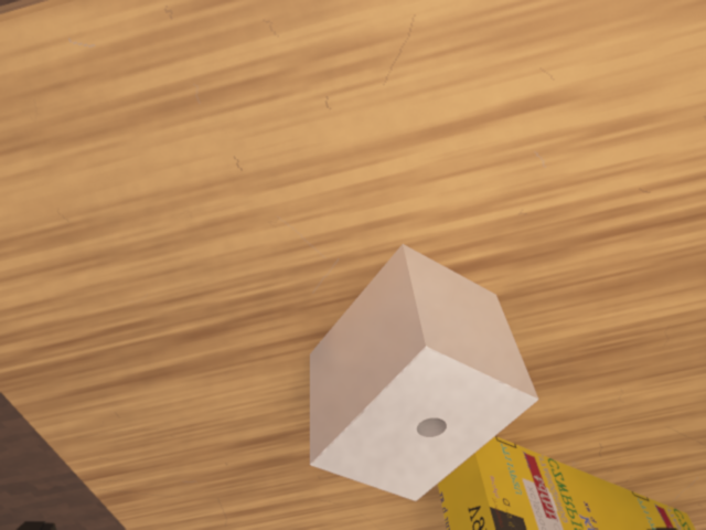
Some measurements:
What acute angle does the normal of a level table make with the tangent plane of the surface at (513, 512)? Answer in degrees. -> 0°
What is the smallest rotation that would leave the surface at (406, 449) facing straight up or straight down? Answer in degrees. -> 0°
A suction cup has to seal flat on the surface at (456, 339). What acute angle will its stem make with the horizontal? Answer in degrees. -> 0°
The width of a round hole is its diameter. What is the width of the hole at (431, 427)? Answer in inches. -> 0.5 inches
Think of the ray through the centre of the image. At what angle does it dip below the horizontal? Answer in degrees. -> 54°
